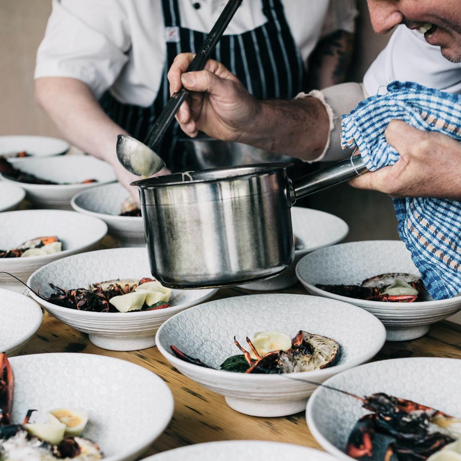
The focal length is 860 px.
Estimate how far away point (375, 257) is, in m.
1.25
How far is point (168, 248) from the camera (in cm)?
89.3
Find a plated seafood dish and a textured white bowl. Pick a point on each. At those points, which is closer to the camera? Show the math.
Plated seafood dish: at (278, 353), depth ≈ 90.4 cm
Textured white bowl: at (266, 316), depth ≈ 104.1 cm
Comparison: 90.4 < 104.1
Closer: plated seafood dish
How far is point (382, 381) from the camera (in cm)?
85.1
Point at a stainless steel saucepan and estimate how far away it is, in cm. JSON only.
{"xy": [227, 221], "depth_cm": 87.2}
